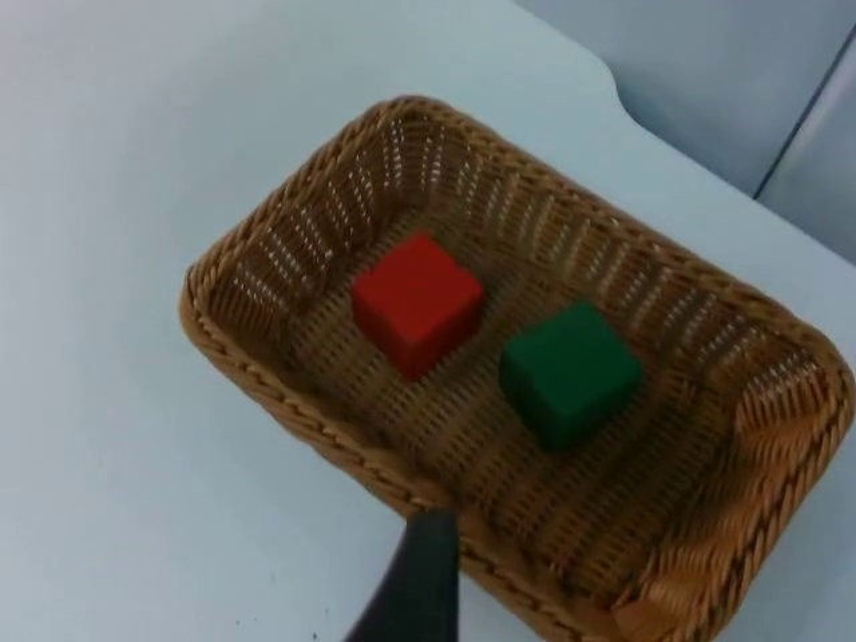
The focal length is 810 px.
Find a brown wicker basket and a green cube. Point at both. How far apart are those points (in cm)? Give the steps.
Brown wicker basket: at (637, 535), depth: about 40.5 cm
Green cube: at (569, 373), depth: about 38.7 cm
Difference in the image plane: about 8.8 cm
Depth difference = 40.5 - 38.7 = 1.8 cm
Distance = sqrt(difference in the image plane^2 + depth difference^2) = sqrt(8.8^2 + 1.8^2) = 9.0 cm
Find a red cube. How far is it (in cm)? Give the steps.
Position in the image: (417, 301)
Edges: (381, 259), (454, 348)
Apparent span = sqrt((454 - 381)^2 + (348 - 259)^2) = 115 px
Physical span: about 6.3 cm
Distance = focal length * physical span / apparent span = 810 * 6.3 / 115 = 44.4 cm
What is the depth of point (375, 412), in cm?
43.2
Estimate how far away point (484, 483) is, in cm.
41.6
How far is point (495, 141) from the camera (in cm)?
44.5
